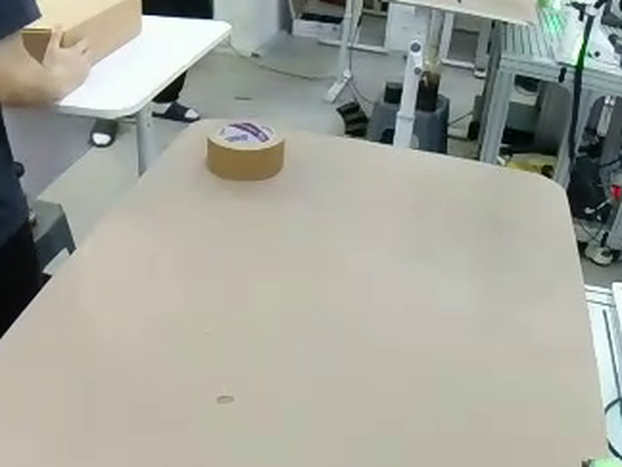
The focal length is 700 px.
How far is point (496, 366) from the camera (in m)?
0.686
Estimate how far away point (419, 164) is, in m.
1.025
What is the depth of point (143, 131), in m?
1.433
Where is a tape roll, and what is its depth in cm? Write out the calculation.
Location: (244, 152)
Endpoints: (206, 150), (285, 150)
Apparent span = 285 - 206 = 79 px
Actual span ≈ 10.8 cm
Distance = focal length × actual span / apparent span = 700 × 10.8 / 79 = 95.7 cm
